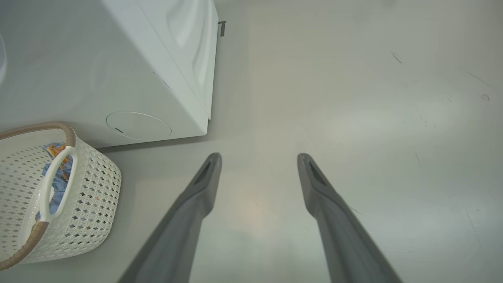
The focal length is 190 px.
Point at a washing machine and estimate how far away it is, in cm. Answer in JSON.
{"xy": [117, 59], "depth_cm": 23.3}
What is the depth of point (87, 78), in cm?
25.4
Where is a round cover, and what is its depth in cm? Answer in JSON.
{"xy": [138, 125], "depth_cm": 36.3}
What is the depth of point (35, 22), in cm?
18.4
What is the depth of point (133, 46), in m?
0.22
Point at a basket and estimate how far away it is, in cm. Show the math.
Pixel: (87, 196)
Endpoints: (61, 122), (61, 258)
Apparent size = 258 − 122 = 136 px
Real size ≈ 22.4 cm
Distance from the camera = focal length × real size / apparent size = 190 × 22.4 / 136 = 31.3 cm
